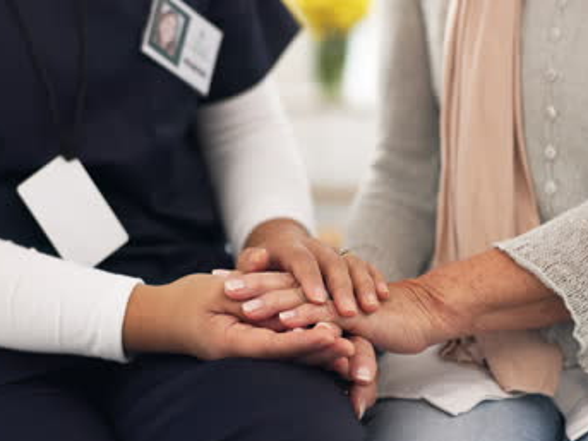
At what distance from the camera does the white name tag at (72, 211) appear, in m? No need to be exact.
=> 1.2m
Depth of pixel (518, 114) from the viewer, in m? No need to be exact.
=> 1.2m
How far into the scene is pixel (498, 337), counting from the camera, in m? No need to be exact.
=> 1.2m
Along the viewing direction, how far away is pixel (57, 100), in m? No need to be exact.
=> 1.2m
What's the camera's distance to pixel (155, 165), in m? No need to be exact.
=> 1.3m
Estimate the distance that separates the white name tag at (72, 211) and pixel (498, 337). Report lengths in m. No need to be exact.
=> 0.4m
